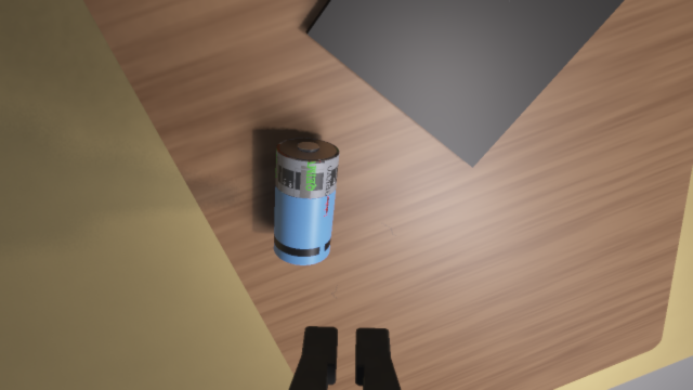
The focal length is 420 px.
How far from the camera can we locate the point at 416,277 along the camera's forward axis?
0.789 feet

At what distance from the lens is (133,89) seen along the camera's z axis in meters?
0.162

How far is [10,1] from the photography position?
0.141 metres

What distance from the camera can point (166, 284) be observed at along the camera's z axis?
206 millimetres

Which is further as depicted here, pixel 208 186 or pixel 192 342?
pixel 192 342

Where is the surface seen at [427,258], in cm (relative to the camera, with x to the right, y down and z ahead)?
(4.5, 3.5, 23.5)

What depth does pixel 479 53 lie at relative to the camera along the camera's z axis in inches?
7.07

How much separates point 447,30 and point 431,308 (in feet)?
0.519

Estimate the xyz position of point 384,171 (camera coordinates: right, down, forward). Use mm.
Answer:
(18, -11, 203)

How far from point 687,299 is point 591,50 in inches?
9.01

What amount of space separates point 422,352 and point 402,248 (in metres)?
0.087

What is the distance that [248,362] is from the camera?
243 mm

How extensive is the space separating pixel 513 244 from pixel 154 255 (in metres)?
0.192

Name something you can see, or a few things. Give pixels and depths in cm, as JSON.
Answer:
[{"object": "battery", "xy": [304, 199], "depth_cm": 17.1}, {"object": "tile", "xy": [459, 57], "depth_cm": 17.9}]

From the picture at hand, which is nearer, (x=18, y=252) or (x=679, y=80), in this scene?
(x=18, y=252)

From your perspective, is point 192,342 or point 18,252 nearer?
point 18,252

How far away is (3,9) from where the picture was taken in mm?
142

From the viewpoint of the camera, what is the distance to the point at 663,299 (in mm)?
304
